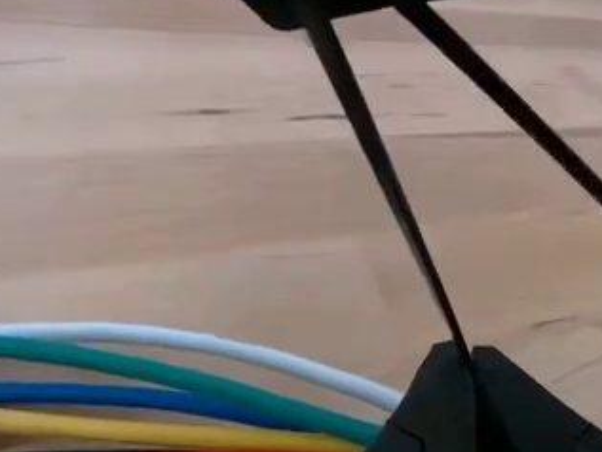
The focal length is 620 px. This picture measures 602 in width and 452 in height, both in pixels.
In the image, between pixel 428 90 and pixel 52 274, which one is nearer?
pixel 52 274

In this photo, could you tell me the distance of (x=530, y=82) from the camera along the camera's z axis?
0.762ft

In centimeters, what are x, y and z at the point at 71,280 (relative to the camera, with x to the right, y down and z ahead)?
(-5.1, 1.3, 15.0)

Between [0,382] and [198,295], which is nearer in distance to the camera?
[0,382]

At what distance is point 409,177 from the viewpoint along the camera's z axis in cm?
18.8

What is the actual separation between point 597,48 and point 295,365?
20.9 centimetres

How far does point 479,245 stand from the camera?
0.575 ft

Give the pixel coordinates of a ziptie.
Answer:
[386,192]

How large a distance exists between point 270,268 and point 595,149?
0.437 feet

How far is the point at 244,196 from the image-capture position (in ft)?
0.568

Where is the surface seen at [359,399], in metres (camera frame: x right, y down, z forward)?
(0.013, 0.040, 0.138)

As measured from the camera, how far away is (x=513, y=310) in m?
0.162

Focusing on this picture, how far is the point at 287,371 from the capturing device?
140mm

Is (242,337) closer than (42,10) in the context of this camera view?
Yes

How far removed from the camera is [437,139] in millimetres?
201

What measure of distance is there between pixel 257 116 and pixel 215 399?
92 millimetres

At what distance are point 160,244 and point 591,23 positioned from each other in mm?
224

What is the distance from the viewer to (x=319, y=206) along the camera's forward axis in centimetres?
17.5
